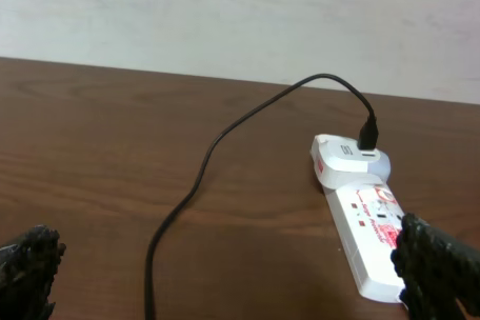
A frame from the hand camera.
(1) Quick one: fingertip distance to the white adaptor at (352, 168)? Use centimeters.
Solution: 26.9
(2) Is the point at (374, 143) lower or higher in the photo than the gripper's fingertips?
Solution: higher
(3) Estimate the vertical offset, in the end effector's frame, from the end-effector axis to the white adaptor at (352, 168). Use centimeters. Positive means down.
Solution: 10.1
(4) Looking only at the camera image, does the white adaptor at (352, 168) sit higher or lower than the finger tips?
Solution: higher
